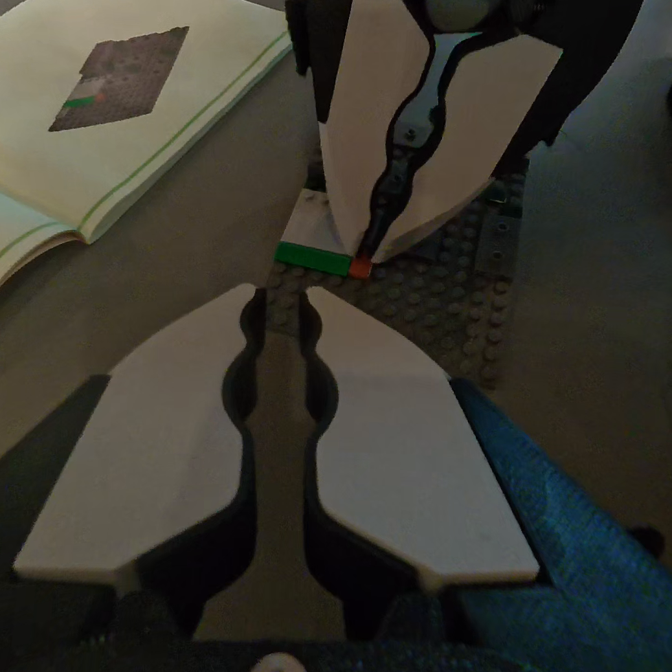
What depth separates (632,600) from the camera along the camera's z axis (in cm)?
6.5

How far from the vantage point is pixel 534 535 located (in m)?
0.07

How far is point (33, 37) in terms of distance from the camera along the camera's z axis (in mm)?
297

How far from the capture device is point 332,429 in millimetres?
84

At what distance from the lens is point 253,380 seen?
0.10m

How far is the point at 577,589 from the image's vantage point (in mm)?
66

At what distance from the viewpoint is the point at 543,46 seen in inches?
6.22

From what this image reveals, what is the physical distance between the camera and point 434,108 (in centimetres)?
28.0

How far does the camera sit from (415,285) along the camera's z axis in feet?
0.71
